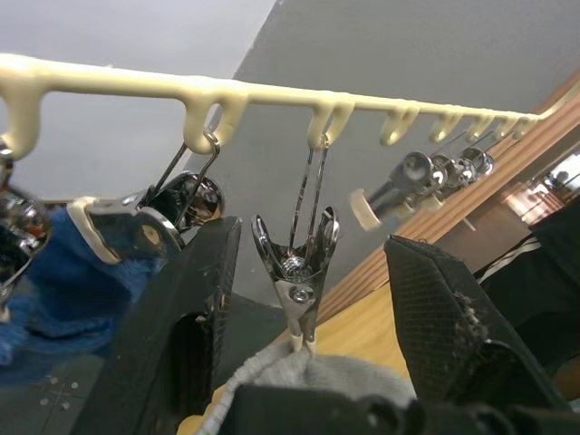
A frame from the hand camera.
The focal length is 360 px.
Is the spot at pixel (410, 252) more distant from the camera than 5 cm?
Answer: Yep
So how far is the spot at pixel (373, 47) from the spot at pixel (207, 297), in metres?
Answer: They're about 0.547 m apart.
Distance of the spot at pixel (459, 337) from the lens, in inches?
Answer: It's 2.7 in away.
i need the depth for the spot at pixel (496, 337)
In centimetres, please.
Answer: Looks like 6.4 cm.
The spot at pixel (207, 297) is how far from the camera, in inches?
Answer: It's about 2.7 in away.
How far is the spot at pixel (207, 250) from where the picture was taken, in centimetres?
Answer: Looks like 7.9 cm.
